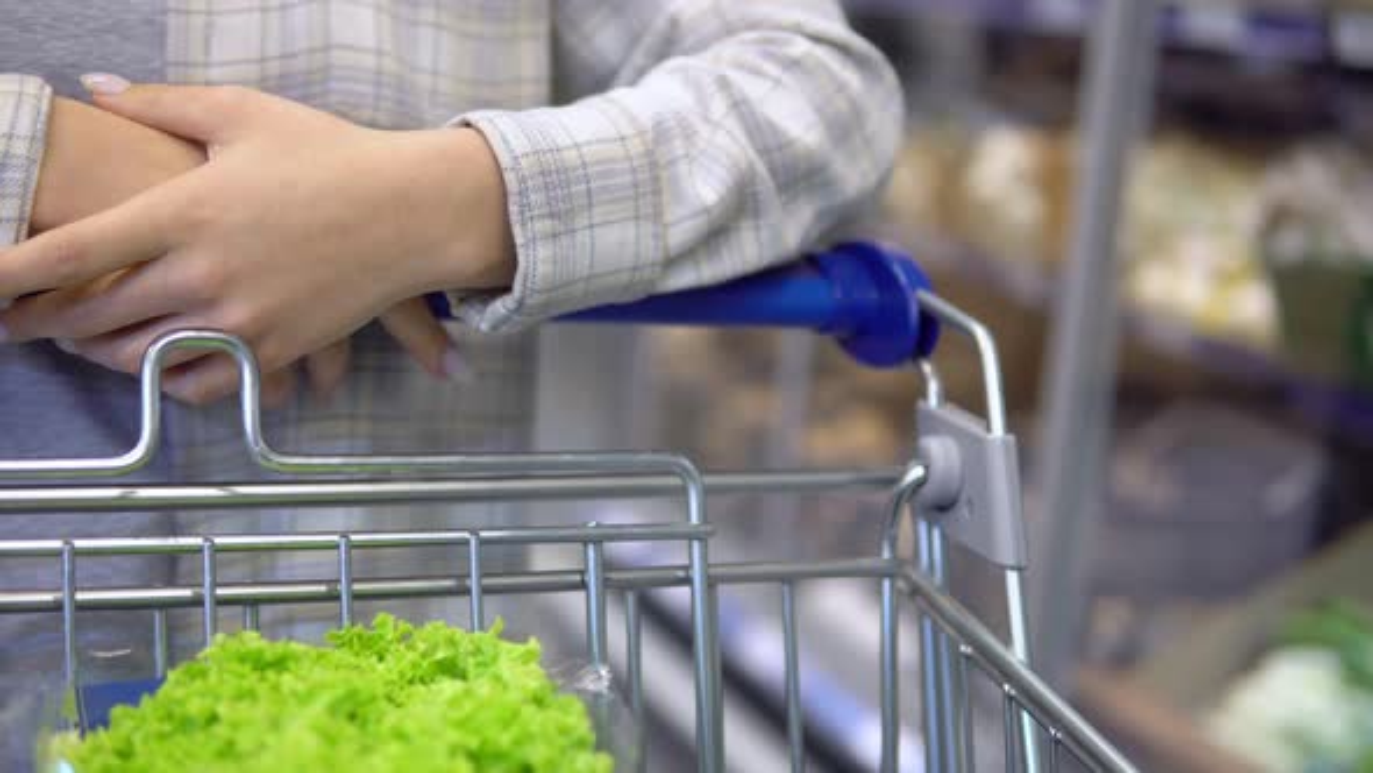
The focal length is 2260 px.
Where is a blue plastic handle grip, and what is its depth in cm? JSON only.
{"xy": [804, 299], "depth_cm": 94.9}
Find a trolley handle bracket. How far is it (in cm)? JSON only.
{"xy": [971, 485], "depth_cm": 89.9}
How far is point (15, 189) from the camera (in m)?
0.839
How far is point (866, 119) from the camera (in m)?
1.008
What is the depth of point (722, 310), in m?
0.951
